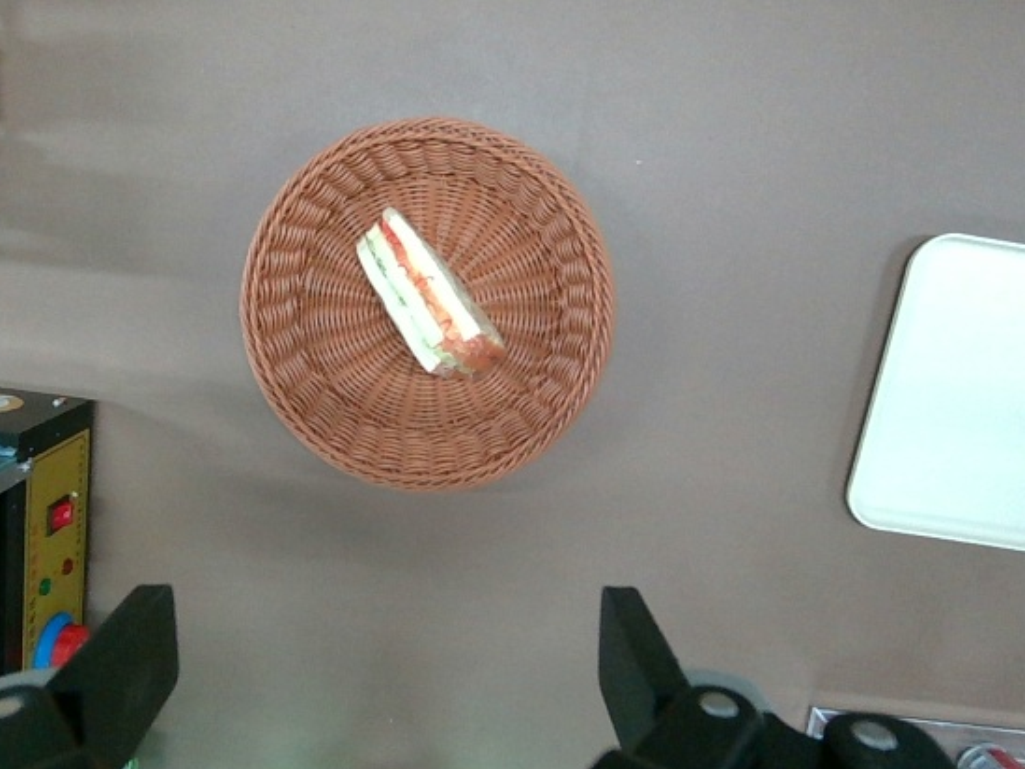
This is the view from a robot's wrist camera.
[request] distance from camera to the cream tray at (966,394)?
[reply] 62.9 cm, roughly.
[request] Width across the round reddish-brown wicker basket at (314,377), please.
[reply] Looks like 29.1 cm.
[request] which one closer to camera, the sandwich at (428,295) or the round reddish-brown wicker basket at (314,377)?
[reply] The sandwich sits closer.
